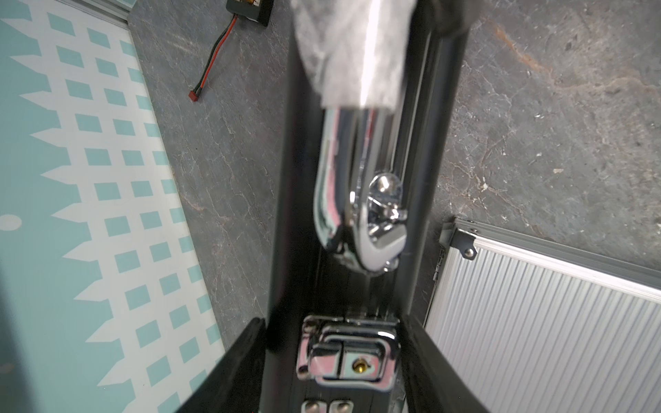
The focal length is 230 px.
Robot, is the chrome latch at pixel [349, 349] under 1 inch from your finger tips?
Yep.

